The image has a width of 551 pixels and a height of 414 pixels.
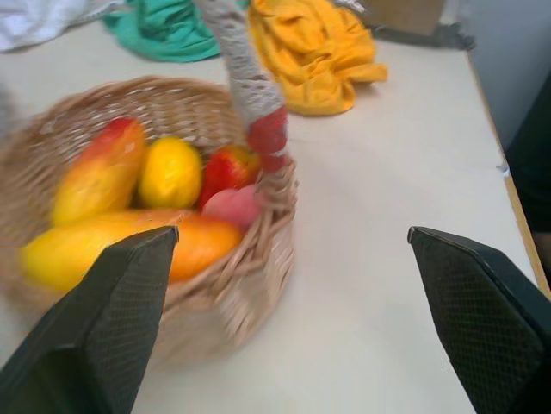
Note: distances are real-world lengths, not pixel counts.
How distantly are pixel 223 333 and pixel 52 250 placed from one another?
0.343ft

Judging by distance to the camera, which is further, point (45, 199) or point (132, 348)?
point (45, 199)

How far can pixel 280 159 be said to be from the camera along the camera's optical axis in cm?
17.0

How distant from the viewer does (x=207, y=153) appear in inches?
11.83

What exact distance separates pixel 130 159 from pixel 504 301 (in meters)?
0.242

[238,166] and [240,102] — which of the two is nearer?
[240,102]

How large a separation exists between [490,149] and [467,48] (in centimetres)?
28.5

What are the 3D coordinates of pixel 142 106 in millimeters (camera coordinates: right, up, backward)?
(-109, 85, -289)

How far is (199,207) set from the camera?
0.273 metres

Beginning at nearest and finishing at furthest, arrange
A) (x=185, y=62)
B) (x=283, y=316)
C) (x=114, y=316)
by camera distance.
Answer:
(x=114, y=316) → (x=283, y=316) → (x=185, y=62)

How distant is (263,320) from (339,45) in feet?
1.323

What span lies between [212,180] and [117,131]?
0.256 ft

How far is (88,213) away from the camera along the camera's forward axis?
0.717ft

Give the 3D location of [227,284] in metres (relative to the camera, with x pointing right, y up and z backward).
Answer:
(-0.020, -0.037, -0.162)

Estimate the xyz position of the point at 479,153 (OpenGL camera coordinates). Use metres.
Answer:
(0.239, 0.061, -0.384)

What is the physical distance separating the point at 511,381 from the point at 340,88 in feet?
1.345

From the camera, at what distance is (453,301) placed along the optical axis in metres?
0.078

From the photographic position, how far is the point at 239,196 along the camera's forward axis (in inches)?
9.07

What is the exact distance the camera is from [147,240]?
0.083 m

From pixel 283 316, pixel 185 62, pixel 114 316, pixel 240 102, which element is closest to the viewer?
pixel 114 316

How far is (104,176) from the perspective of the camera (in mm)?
231

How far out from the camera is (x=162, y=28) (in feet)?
1.656

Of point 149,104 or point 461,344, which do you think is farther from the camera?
point 149,104
